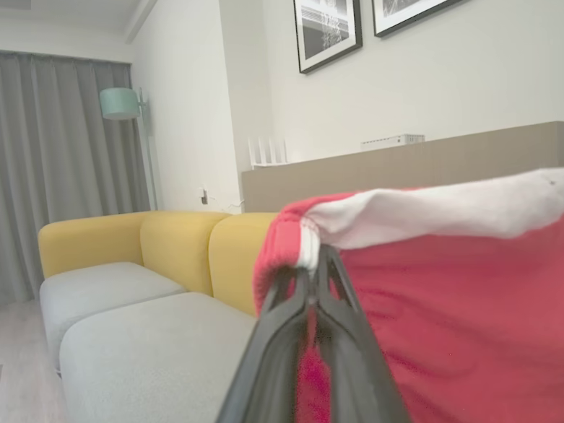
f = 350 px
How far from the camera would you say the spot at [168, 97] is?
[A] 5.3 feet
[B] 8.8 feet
[B] 8.8 feet
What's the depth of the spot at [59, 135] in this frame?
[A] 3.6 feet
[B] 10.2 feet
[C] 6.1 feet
[B] 10.2 feet
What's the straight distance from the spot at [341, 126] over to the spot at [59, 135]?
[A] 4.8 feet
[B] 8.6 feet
[B] 8.6 feet
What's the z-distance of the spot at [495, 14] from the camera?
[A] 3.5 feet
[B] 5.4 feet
[A] 3.5 feet
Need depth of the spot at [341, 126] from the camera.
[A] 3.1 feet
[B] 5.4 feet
[B] 5.4 feet
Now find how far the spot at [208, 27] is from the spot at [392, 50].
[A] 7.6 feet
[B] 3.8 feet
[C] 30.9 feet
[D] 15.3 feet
[B] 3.8 feet
